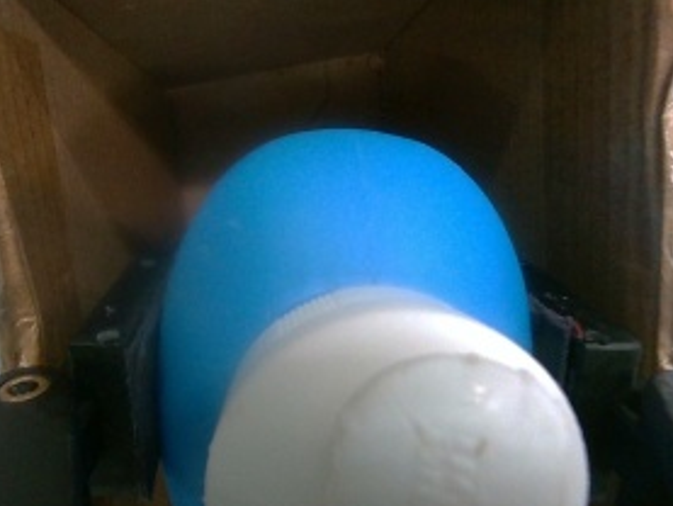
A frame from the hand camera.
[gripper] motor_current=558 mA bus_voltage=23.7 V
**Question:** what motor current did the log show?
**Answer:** 558 mA

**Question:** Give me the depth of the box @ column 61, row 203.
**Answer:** 0.084 m

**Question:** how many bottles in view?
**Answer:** Just one

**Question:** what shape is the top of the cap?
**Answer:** The top of the cap is round.

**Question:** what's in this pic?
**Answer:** A blue bottle with a white cap seen from above between dark gripper jaws, with brown cardboard walls around it.

